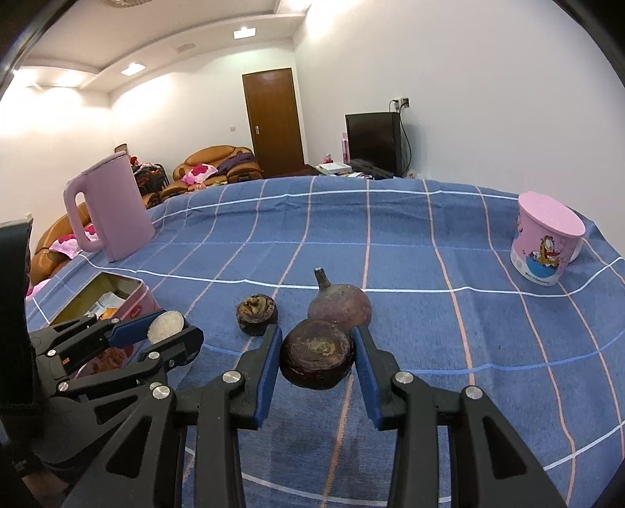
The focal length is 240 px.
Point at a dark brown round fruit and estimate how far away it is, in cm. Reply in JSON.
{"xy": [257, 311], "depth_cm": 19.9}
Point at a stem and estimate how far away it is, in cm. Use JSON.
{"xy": [320, 274], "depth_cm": 17.7}
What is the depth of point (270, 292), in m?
0.248
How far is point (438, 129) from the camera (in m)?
1.070
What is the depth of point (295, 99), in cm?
355.0
